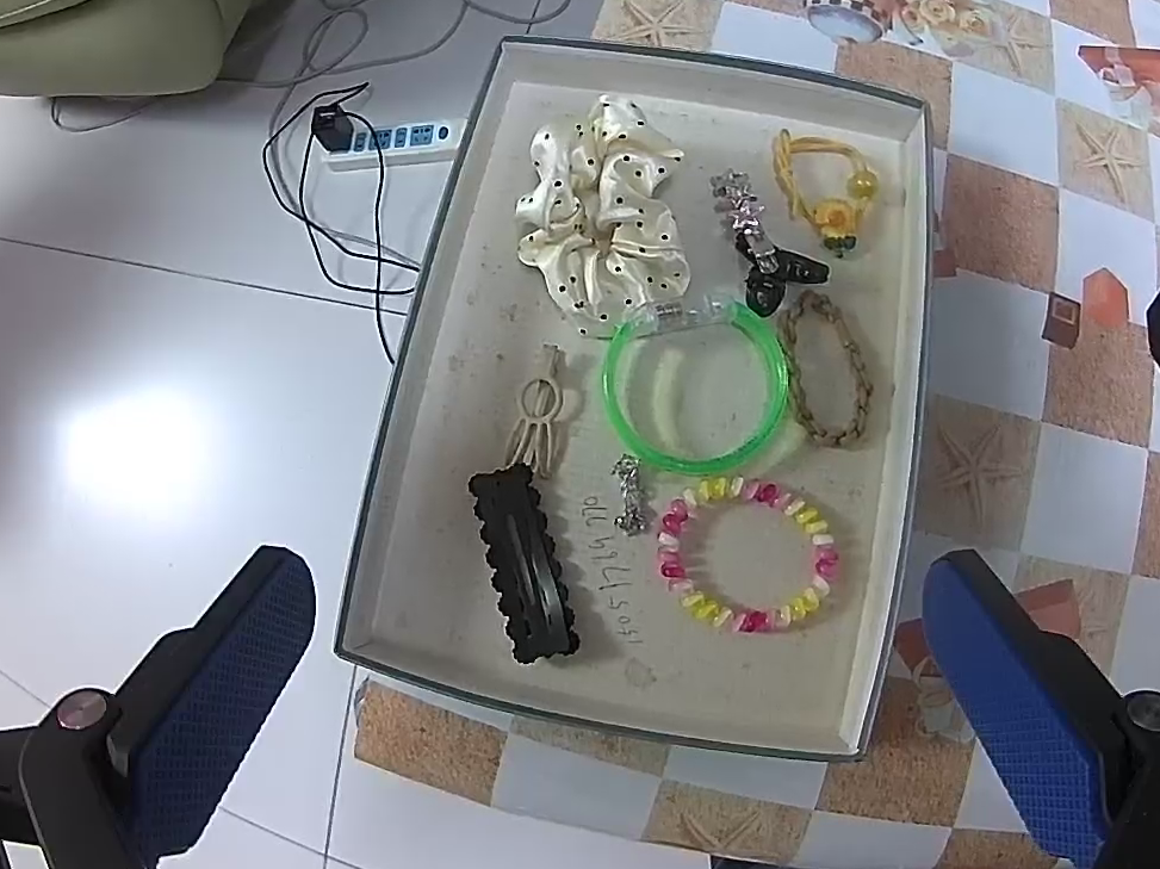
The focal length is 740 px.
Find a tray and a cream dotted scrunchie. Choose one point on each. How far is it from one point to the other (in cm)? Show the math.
Tray: at (420, 618), depth ≈ 29.1 cm
Cream dotted scrunchie: at (606, 246), depth ≈ 31.3 cm
Offset in the image plane ≈ 17.7 cm
Depth offset = 31.3 - 29.1 = 2.2 cm
Distance = √(offset in the image plane² + depth offset²) = √(17.7² + 2.2²) = 17.8 cm
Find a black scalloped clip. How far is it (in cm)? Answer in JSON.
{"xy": [526, 573], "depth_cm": 28.5}
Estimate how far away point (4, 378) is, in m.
0.96
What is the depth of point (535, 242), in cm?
30.7
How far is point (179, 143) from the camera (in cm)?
105.1
